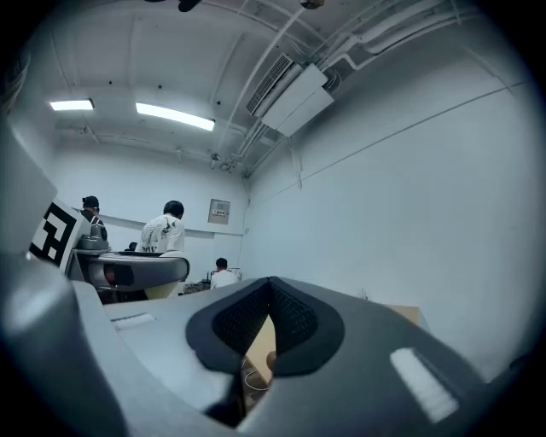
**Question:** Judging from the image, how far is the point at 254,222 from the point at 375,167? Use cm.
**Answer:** They're about 210.7 cm apart.

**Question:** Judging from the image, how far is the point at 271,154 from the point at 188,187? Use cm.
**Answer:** They're about 172.5 cm apart.

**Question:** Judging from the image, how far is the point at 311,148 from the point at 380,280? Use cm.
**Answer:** They're about 162.0 cm apart.

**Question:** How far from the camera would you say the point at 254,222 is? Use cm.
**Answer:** 251.7 cm from the camera.

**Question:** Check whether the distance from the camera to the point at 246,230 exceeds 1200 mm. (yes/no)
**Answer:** yes

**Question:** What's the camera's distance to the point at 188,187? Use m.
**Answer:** That's 2.238 m.

